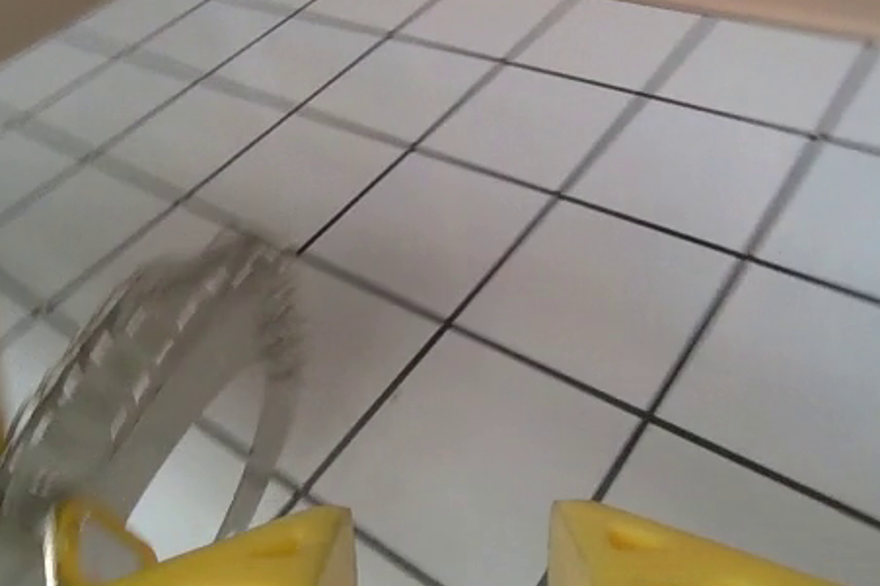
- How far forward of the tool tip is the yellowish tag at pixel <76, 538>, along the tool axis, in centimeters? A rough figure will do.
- 5 cm
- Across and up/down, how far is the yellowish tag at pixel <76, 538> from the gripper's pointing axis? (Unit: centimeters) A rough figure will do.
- 8 cm to the left and 5 cm down
